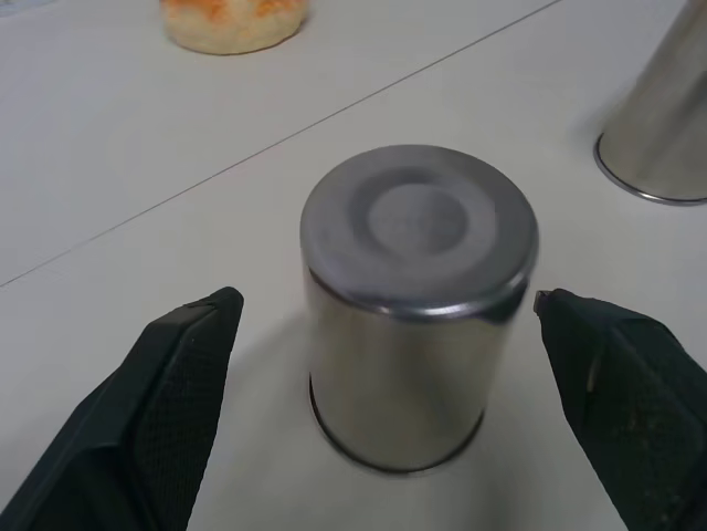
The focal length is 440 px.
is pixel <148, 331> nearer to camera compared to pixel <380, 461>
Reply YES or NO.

YES.

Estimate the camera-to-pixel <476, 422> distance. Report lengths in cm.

13.1 cm.

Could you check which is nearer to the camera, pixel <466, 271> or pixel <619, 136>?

Pixel <466, 271>.

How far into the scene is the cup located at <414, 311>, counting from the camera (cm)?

7.8 cm.

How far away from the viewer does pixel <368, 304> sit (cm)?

8.0 cm.

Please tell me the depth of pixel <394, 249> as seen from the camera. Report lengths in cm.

8.4 cm.

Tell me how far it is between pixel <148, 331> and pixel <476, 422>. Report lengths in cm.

9.9 cm.

